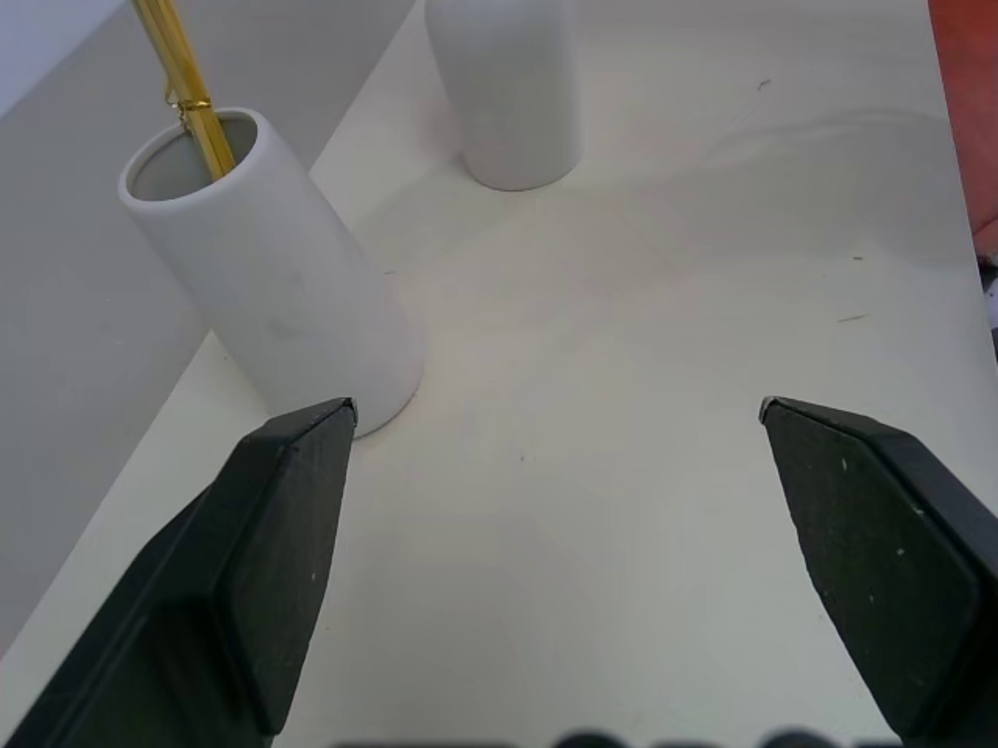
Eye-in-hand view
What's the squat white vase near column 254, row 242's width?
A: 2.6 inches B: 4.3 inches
A
